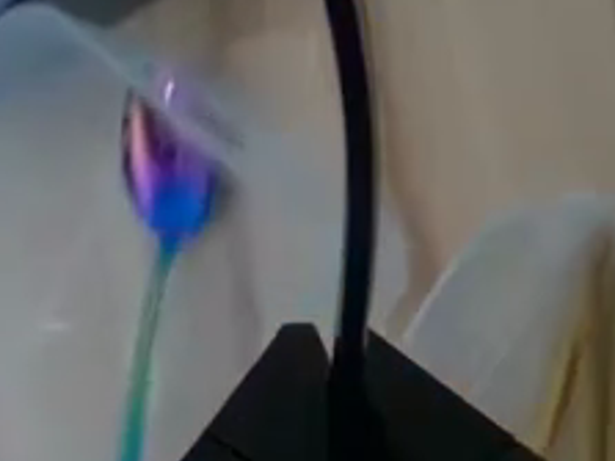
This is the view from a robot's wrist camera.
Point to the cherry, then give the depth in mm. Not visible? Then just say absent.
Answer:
absent
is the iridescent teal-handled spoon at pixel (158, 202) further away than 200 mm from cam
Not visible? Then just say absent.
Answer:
yes
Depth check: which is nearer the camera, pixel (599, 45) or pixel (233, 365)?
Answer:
pixel (599, 45)
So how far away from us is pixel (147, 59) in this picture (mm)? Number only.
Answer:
339
